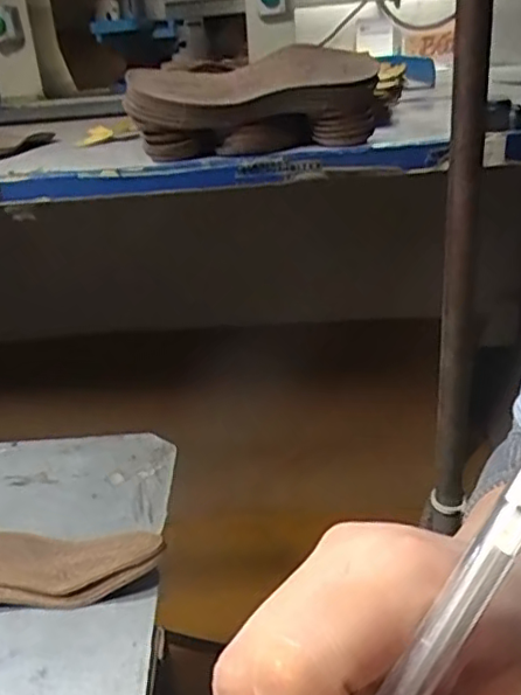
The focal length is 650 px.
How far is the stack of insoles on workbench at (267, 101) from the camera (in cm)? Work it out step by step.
Endpoints: (123, 108), (376, 85)
True size ≈ 25.2 cm
Apparent size = sqrt((376 - 123)^2 + (108 - 85)^2) = 254 px
Depth = focal length * true size / apparent size = 650 * 25.2 / 254 = 64.5 cm
